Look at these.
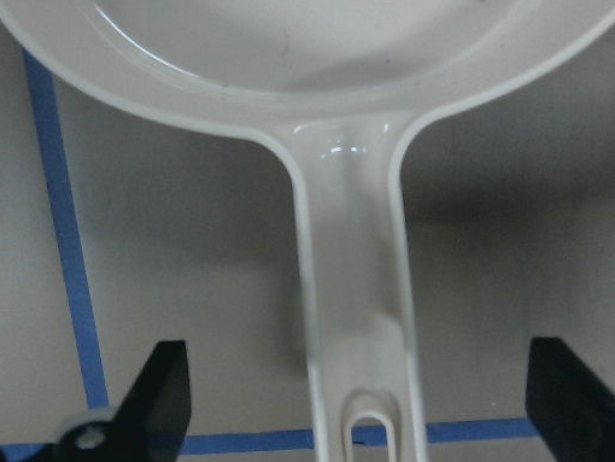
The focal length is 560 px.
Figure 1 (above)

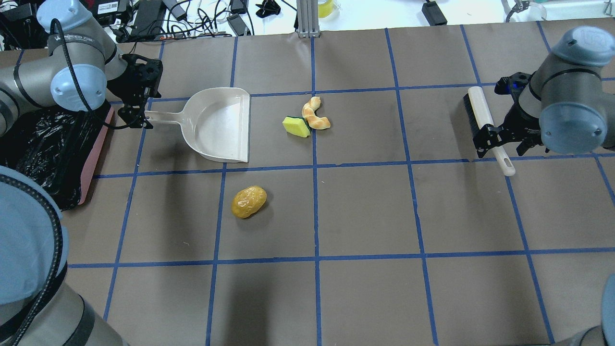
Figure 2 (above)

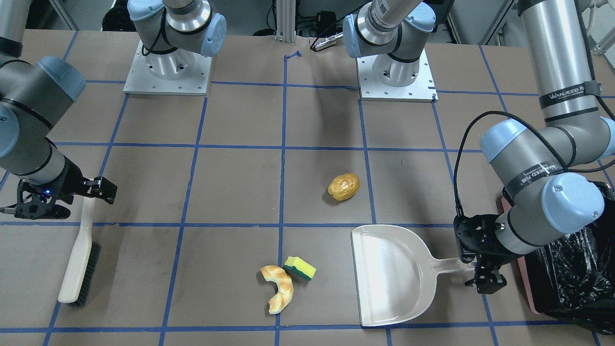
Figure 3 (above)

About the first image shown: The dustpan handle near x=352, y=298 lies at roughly 6.8 inches from the camera.
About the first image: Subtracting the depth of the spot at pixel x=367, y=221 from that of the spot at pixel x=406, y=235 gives 2.3 inches.
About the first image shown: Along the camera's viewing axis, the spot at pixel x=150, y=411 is 4.2 inches out.
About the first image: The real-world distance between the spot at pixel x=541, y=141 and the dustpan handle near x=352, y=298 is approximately 4.4 inches.
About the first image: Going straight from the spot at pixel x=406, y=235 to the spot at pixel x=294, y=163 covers 3.1 inches.
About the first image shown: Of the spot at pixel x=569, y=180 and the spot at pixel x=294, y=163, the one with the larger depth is the spot at pixel x=569, y=180.
